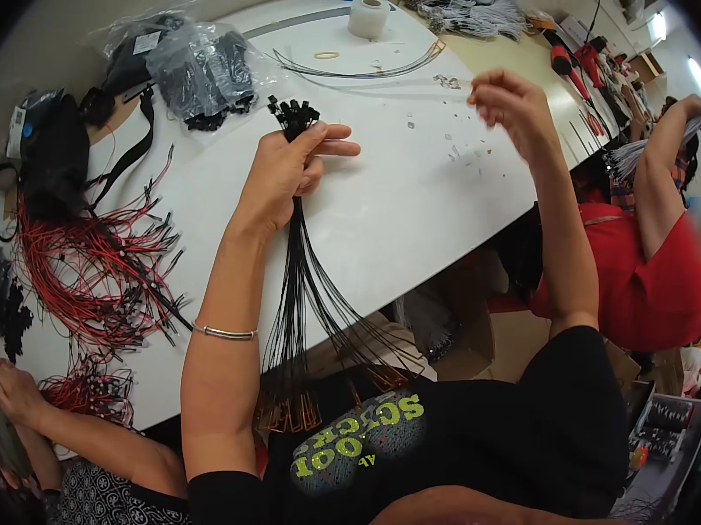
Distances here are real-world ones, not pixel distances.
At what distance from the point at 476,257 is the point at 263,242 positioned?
0.808 metres

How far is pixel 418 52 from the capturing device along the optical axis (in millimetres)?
342

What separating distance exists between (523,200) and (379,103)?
0.254 metres

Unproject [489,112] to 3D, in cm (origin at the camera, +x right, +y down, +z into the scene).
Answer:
(15.2, -16.5, 23.3)

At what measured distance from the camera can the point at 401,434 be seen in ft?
0.741

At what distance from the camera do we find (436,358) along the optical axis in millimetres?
1018

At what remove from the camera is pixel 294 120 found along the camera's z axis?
22.8 centimetres

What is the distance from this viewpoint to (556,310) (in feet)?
0.914

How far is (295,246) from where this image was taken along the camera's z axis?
281 millimetres

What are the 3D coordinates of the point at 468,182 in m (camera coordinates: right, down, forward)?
(0.158, -0.108, 0.327)

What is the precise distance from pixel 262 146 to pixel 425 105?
244mm

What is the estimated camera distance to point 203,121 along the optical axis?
27.4 centimetres

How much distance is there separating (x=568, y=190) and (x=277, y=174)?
0.300m

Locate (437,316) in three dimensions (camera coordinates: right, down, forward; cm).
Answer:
(35.4, 21.7, 104.2)

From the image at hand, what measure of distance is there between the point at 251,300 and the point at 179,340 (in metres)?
0.112

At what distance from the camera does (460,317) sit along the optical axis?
1013 mm

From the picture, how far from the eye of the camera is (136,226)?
0.253 metres
